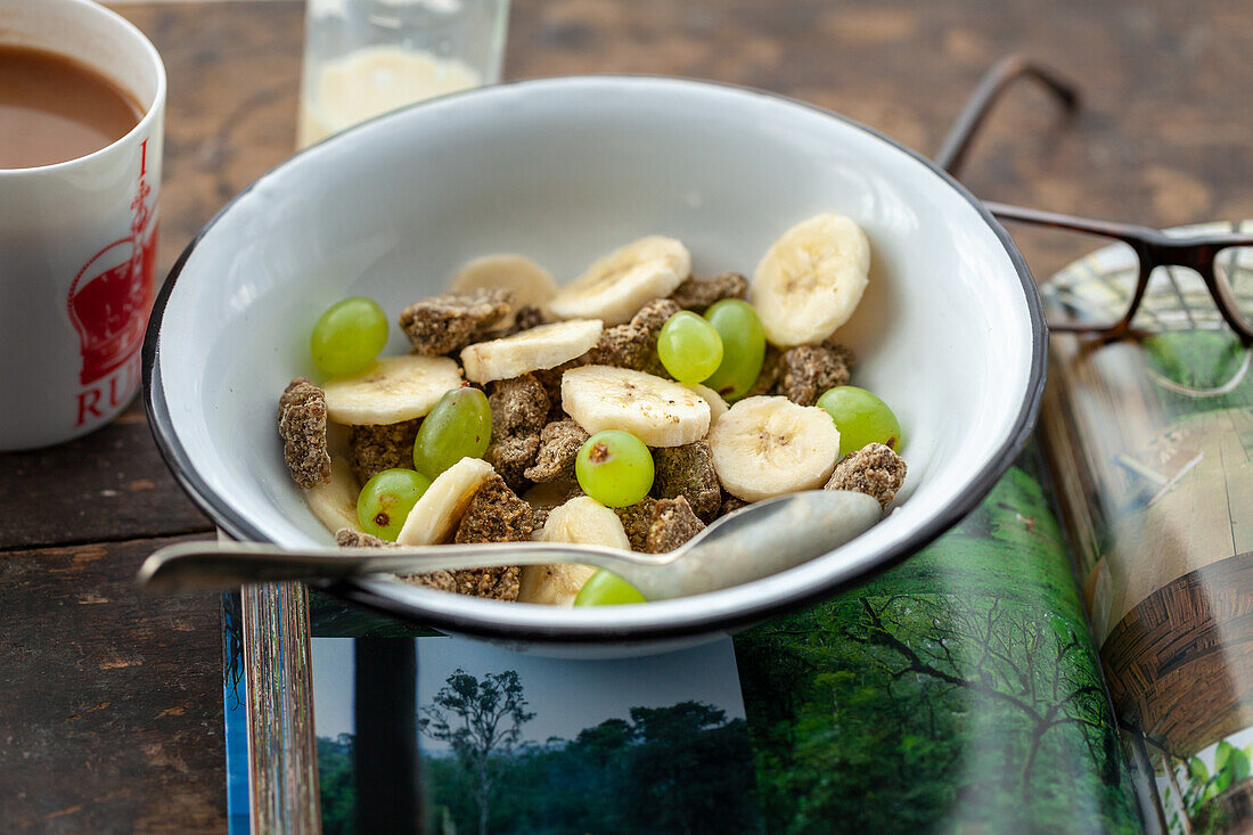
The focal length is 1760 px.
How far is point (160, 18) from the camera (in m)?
0.487
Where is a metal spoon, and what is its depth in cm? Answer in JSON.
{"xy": [654, 575], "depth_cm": 30.4}
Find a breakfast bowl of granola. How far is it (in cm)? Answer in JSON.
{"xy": [594, 346], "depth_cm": 35.8}
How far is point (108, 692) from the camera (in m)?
0.328
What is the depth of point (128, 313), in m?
0.364
